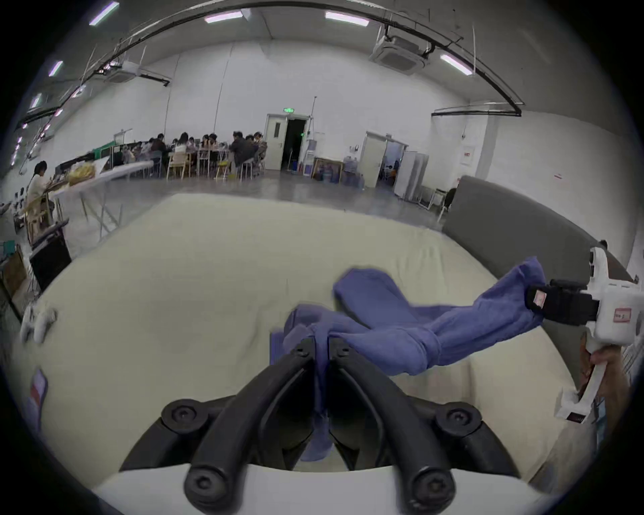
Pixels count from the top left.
| shallower of the spot at pixel x=169, y=180 and the spot at pixel x=353, y=162 | The spot at pixel x=169, y=180 |
| the spot at pixel x=289, y=101 distance from lens | 5.10 m |
| farther object (the spot at pixel x=226, y=159 | the spot at pixel x=284, y=335) | The spot at pixel x=226, y=159 |
